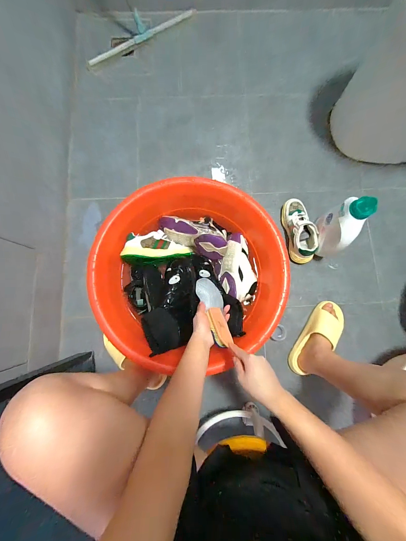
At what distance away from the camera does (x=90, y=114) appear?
78.9 centimetres

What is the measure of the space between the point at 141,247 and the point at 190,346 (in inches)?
11.93

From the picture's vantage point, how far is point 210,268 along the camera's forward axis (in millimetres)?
682

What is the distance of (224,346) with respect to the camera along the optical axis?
20.69 inches

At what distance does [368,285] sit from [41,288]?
1022 millimetres

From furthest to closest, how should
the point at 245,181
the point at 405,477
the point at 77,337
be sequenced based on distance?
the point at 245,181
the point at 77,337
the point at 405,477

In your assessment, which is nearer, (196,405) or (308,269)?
(196,405)

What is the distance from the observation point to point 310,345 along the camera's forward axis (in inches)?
26.92

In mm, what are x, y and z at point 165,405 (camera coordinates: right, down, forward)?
(-63, 227, 383)

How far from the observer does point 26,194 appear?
1.991ft

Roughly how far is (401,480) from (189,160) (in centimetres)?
94.5

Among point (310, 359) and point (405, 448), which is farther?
point (310, 359)

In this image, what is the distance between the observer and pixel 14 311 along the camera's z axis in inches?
21.96

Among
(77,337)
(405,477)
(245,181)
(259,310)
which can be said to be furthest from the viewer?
(245,181)

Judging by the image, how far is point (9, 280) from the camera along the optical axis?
54.6cm

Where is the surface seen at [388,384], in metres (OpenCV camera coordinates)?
(0.364, 0.225, 0.447)

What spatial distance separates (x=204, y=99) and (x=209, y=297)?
0.749 metres

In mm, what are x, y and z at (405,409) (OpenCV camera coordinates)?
(318, 219, 356)

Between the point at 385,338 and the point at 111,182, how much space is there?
1.061 meters

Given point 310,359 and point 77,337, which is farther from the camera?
point 77,337

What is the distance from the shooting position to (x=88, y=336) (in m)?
0.747

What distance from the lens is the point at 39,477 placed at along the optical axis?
25.5 centimetres

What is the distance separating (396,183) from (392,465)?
85.2 cm
